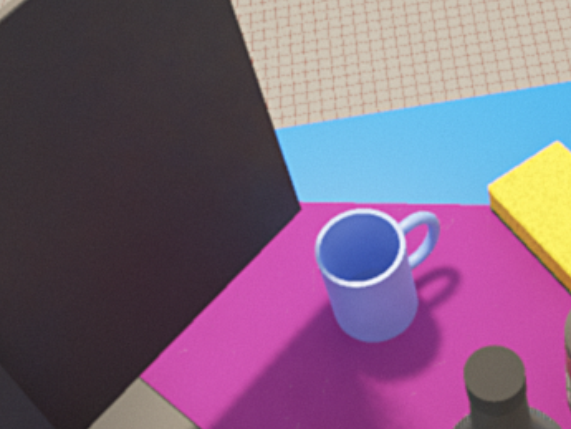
Prompt: Who's farther from the camera here, the sponge at <568, 221> or the monitor at <9, 239>?
Response: The farther one is the sponge.

Prompt: Camera-to-point <143, 416> range in centimetres?
Response: Point <143, 416> sits about 94.2 cm away.

Prompt: how about point <455, 403>, is it farther than 160 cm from the camera
True or false?
Response: false

Prompt: what depth is point <499, 88> at
Measure in centimetres.
Response: Looks like 200.7 cm.

Prompt: Now determine: point <196, 100> or point <480, 409>, which is farther from the camera?
Response: I think point <196, 100>.

